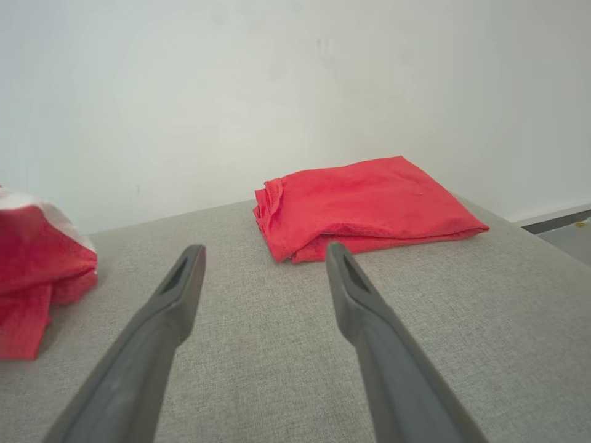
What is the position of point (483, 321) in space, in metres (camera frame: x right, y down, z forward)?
(0.137, 0.073, 0.223)

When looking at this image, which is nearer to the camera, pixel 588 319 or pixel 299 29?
pixel 588 319

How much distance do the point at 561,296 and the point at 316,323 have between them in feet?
0.639

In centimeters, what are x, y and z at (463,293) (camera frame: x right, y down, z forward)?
(13.6, 5.8, 24.9)

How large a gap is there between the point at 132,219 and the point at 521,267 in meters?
0.617

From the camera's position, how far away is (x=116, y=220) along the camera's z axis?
585 millimetres

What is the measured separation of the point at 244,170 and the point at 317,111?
0.592ft

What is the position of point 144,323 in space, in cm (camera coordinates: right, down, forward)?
(-3.7, 2.5, 7.1)

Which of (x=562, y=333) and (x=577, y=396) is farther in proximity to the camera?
(x=562, y=333)

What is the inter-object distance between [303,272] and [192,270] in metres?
0.190

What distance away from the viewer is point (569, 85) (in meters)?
0.706

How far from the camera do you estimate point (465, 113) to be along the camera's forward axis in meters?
0.673

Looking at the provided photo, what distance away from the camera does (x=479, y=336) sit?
8.31 inches

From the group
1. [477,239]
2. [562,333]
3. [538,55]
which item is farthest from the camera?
[538,55]

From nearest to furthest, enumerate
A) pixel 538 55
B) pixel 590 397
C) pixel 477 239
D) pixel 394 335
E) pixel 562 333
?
pixel 394 335, pixel 590 397, pixel 562 333, pixel 477 239, pixel 538 55

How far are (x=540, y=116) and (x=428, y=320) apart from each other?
0.739 meters

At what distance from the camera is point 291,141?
0.610 m

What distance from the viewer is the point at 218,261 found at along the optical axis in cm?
30.4

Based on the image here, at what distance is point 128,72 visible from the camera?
50.0cm

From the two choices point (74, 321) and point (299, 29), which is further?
point (299, 29)

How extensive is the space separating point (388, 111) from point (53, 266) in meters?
0.610

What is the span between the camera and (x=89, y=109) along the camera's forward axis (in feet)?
1.656

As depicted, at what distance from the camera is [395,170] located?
0.384m
